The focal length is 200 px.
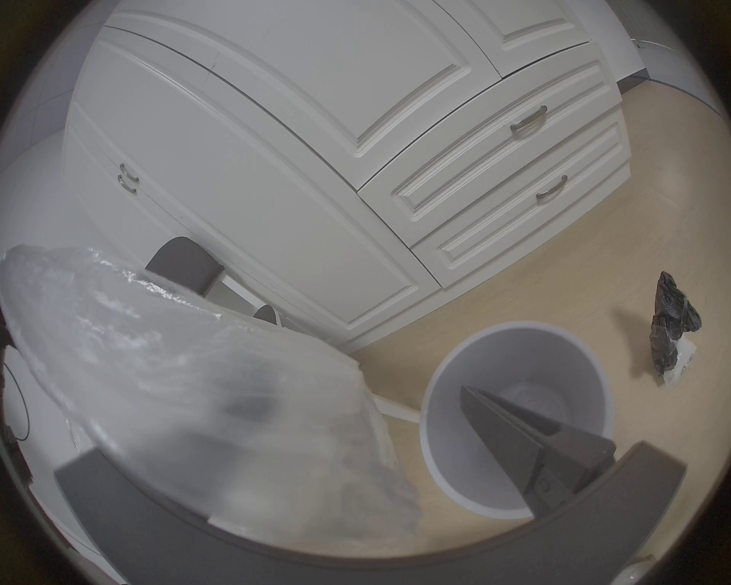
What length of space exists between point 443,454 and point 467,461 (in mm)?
73

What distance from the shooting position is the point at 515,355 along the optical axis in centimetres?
25.0

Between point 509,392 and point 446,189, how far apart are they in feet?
1.46

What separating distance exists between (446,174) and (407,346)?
51.6 centimetres

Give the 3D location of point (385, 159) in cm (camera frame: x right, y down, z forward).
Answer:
(4.0, -26.7, 34.8)

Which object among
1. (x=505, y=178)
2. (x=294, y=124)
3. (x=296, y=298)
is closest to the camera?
(x=294, y=124)

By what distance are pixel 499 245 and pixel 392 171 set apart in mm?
340

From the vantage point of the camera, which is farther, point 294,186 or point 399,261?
point 399,261

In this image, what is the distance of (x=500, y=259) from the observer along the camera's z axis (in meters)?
0.50

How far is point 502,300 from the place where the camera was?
1.580 ft

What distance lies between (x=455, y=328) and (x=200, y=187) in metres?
0.80

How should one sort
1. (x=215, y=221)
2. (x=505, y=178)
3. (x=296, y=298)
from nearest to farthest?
(x=505, y=178), (x=215, y=221), (x=296, y=298)

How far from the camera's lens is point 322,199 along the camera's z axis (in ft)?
1.33

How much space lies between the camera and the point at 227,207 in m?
0.41

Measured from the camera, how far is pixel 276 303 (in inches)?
24.78

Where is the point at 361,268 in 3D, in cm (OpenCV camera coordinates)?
(-0.9, -6.6, 53.0)

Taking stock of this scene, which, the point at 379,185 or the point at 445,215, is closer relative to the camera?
the point at 379,185

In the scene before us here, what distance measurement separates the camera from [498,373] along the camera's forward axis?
0.29 metres

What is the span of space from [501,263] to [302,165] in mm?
580

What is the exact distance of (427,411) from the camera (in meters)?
0.23

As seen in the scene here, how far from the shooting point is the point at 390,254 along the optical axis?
49.8cm

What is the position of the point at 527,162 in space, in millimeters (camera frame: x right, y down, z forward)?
(357, -285, 306)
